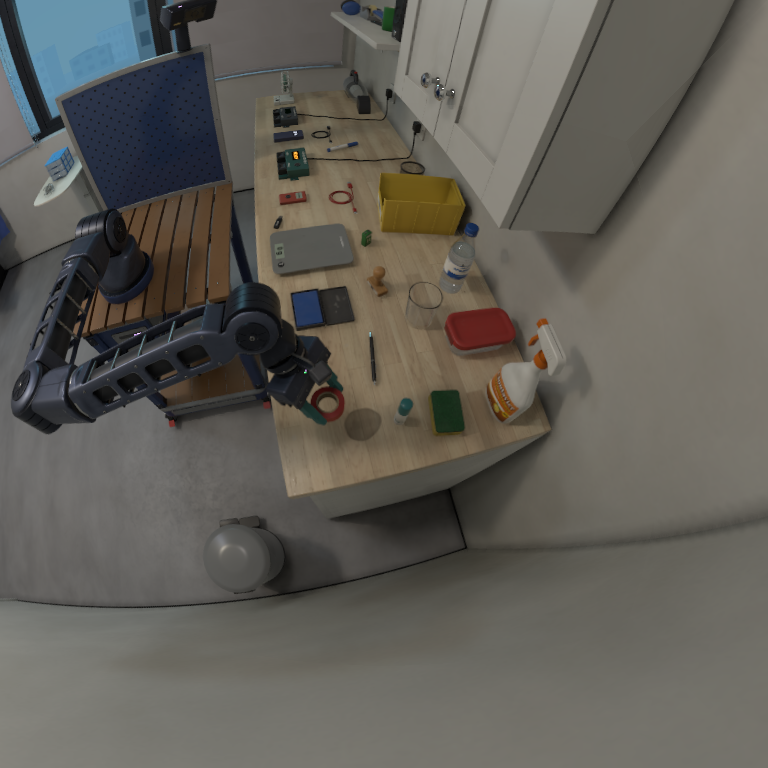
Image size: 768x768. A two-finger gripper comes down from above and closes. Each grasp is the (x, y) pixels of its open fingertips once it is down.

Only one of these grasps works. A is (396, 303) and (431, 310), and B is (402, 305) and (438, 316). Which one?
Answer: B

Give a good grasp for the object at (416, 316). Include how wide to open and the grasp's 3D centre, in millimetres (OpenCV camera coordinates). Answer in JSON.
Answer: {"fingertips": [[403, 306], [437, 317]], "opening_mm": 83, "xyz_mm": [84, -167, 816]}

